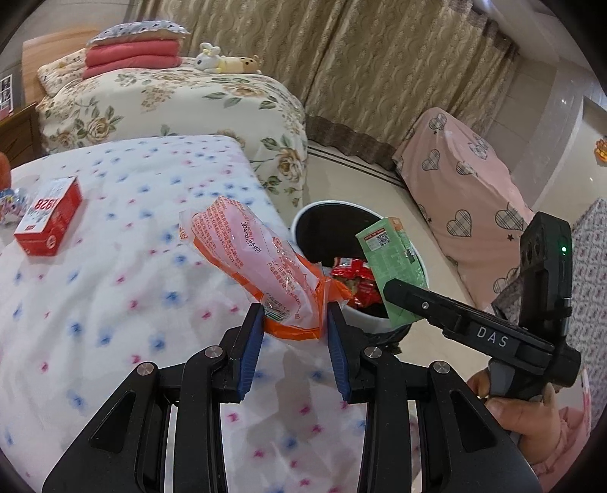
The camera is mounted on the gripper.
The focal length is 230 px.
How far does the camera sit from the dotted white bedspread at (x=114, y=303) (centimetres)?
It's 12.9 cm away.
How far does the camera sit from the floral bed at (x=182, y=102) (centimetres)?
It's 67.4 cm away.
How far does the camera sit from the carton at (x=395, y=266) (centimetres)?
It's 16.7 cm away.
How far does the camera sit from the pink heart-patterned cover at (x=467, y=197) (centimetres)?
It's 114.3 cm away.
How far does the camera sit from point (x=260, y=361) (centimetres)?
It's 14.0 cm away.
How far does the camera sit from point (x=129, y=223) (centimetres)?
It's 17.9 cm away.
